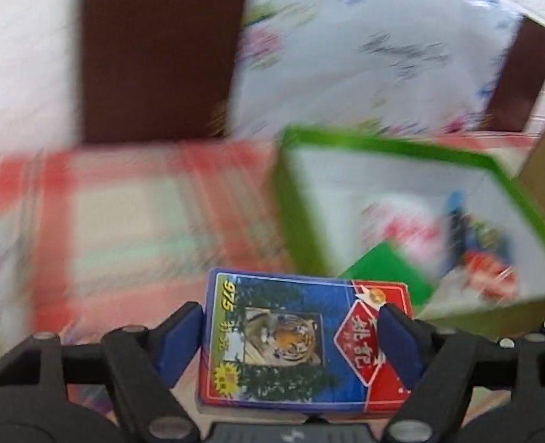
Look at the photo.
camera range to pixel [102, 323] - 25 centimeters
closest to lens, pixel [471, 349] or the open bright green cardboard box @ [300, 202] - Pixel [471, 349]
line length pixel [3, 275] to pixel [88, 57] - 23 centimeters
